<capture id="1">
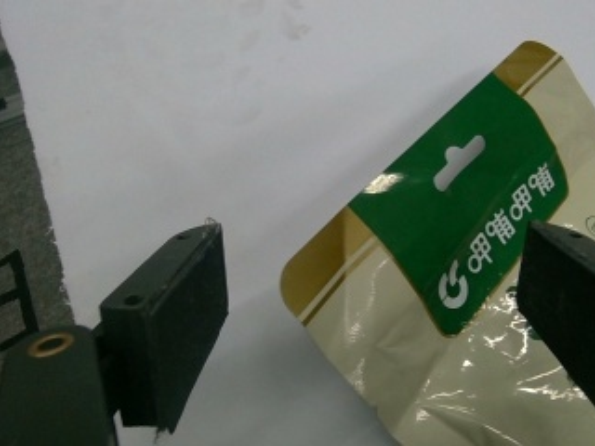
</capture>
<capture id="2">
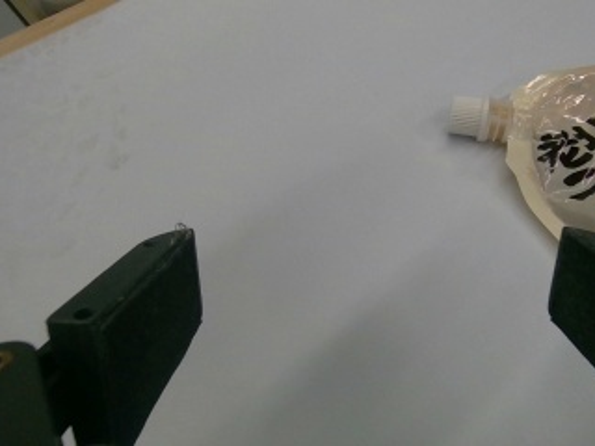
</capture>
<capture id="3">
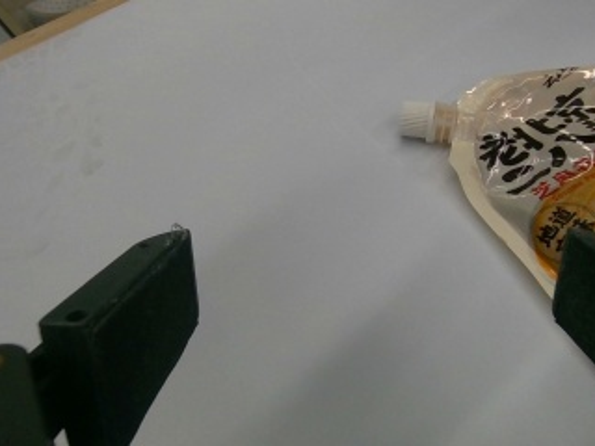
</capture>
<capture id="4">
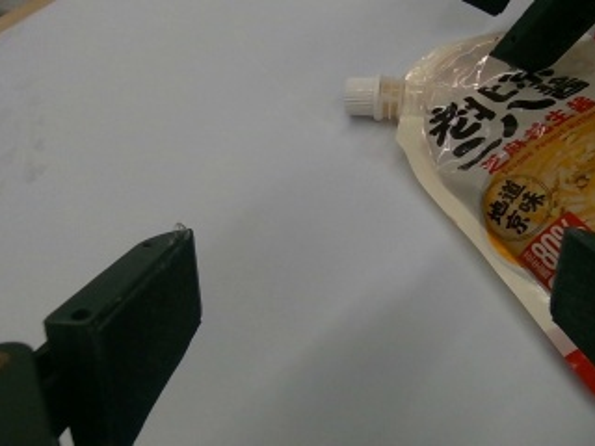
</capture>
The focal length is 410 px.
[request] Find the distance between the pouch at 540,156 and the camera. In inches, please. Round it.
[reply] Approximately 5 in
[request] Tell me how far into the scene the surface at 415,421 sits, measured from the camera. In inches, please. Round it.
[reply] Approximately 5 in
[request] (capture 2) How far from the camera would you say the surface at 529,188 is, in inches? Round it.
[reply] Approximately 6 in
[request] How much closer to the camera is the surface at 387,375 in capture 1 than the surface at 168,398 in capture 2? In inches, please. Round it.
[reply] 2 in
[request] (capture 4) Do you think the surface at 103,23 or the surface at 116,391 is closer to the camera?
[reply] The surface at 116,391
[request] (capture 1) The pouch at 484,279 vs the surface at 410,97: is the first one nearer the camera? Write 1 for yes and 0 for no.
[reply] 1
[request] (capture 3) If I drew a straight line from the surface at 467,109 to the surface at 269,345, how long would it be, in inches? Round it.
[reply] Approximately 6 in
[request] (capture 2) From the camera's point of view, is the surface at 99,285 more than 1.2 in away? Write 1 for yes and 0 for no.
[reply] 1
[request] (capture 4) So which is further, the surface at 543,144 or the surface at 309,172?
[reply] The surface at 309,172
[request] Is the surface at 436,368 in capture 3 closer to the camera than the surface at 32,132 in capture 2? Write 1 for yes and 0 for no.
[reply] 1
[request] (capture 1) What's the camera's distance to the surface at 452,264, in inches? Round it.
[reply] Approximately 4 in
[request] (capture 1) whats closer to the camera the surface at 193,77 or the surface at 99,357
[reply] The surface at 99,357
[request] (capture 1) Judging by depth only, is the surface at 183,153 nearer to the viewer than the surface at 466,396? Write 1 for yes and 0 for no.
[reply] 0
